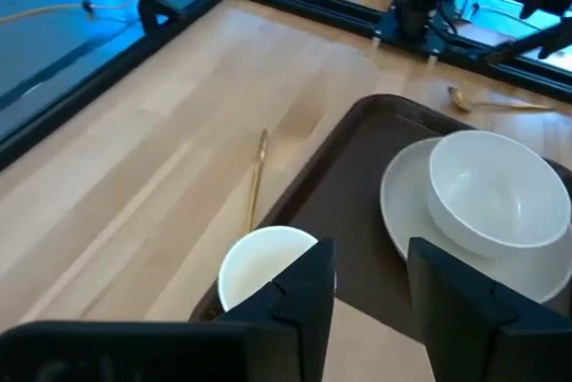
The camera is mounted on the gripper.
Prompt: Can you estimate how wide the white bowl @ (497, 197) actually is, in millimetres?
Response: I'd estimate 158 millimetres.

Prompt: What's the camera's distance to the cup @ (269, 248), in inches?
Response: 11.2 inches.

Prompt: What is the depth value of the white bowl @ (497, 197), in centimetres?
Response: Somewhere near 42.1 centimetres.

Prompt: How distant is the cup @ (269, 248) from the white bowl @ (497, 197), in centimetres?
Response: Roughly 29.2 centimetres in a straight line.

